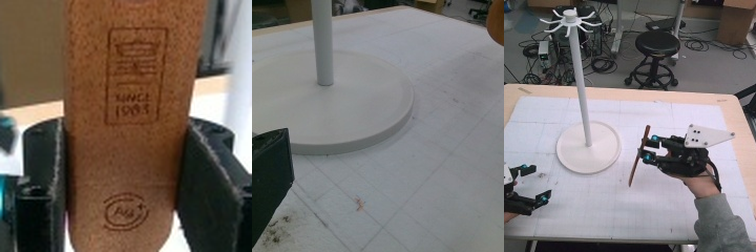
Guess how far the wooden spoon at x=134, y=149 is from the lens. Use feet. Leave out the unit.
0.3
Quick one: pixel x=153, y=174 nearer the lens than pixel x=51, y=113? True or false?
True.
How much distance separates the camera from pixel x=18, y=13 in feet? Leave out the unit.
6.0
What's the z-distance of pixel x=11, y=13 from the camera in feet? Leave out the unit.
5.9
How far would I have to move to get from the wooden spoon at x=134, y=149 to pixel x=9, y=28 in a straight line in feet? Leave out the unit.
6.1
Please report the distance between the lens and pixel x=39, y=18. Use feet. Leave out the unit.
6.1
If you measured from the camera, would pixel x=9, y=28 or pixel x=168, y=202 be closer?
pixel x=168, y=202
